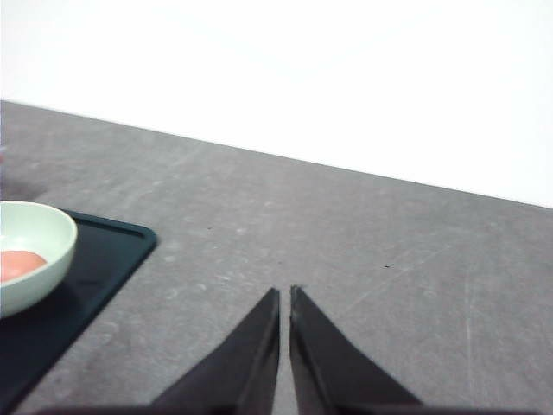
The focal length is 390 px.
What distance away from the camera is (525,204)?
2.318ft

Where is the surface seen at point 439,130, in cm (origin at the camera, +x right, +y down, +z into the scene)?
(26.6, -12.9, 67.2)

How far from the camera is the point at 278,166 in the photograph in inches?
27.44

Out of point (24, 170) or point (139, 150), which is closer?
point (24, 170)

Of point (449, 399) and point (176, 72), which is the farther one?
point (176, 72)

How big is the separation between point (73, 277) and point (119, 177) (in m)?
0.228

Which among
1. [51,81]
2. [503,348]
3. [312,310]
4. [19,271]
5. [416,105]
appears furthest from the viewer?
[51,81]

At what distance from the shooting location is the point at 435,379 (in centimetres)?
34.0

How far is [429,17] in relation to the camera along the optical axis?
59.9 centimetres

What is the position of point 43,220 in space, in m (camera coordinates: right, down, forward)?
(-0.227, 0.013, 0.372)

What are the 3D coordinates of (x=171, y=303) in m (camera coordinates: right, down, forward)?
(-0.107, 0.092, 0.374)

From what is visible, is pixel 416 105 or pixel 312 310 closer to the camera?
pixel 312 310

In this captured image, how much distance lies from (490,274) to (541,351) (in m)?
0.122

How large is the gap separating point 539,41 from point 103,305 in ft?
2.246

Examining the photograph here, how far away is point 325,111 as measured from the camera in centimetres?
69.1

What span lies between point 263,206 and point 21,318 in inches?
12.54

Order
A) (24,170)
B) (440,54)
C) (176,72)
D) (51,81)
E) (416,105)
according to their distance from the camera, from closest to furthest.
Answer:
(24,170) < (440,54) < (416,105) < (176,72) < (51,81)

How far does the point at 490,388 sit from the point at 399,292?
125 mm

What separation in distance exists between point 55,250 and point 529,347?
46.6cm

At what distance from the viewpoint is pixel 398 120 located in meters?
0.676

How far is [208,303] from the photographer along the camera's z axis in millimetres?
381

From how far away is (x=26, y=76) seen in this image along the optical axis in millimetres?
757

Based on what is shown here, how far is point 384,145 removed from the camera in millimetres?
700
